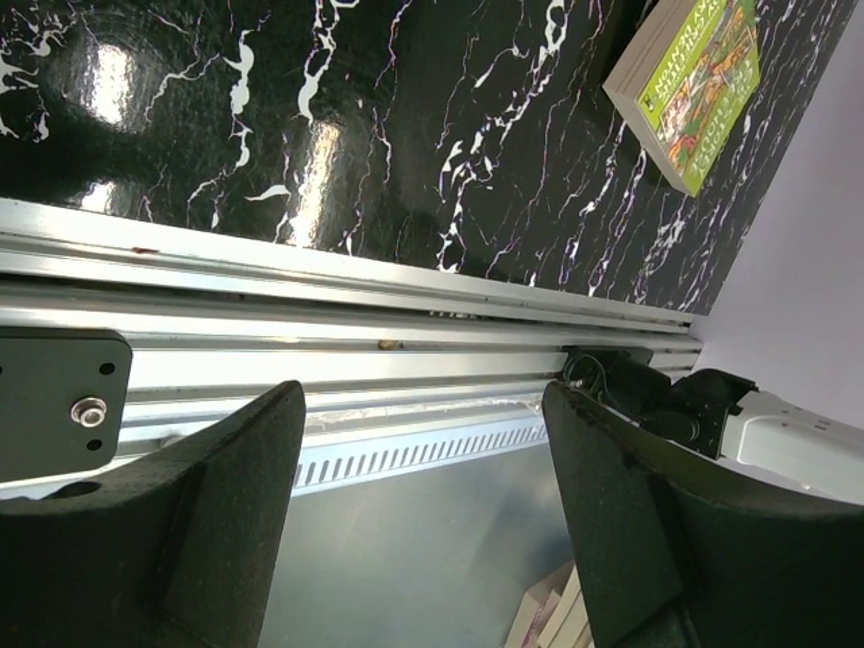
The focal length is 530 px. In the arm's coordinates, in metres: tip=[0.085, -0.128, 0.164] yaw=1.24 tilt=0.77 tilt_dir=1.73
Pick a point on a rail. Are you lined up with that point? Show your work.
Rail: at (338, 277)
Where the gripper would land if lowered vertically: (213, 239)
Gap right in the picture ~ 0.068 m
Gap up in the picture ~ -0.041 m
Picture right, in the arm's axes = (cos(yaw), sin(yaw)) = (cos(1.24), sin(1.24)) = (0.325, 0.946)
Picture up, in the arm's axes = (-sin(yaw), cos(yaw)) = (-0.946, 0.325)
Move = gap right * picture right + gap up * picture up = 0.068 * (0.325, 0.946) + (-0.041) * (-0.946, 0.325) = (0.061, 0.051) m
Goal = tip + move = (0.085, -0.128) + (0.061, 0.051) = (0.146, -0.077) m
Distance to move = sqrt(0.061**2 + 0.051**2) = 0.080 m
Lined up (within 0.02 m)? 0.080 >= 0.02, so no
